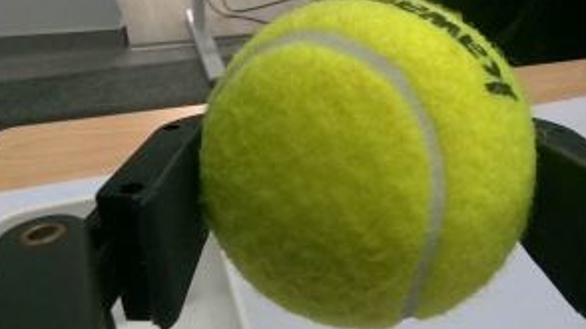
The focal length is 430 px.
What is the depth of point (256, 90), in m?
0.078
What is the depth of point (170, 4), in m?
1.992
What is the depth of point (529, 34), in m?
1.564
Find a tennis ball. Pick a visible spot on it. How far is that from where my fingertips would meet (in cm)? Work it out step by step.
Where the fingertips would meet: pixel (349, 162), depth ~ 10.8 cm
Tennis ball: pixel (369, 154), depth ~ 7.2 cm
Ahead = object depth - fingertip depth = 7.2 - 10.8 = -3.6 cm
Right of the fingertips ~ 0.2 cm
Down from the fingertips ~ 0.0 cm
Total distance = sqrt(ahead**2 + right**2 + down**2) = sqrt((-3.6)**2 + 0.2**2 + 0.0**2) = 3.6 cm
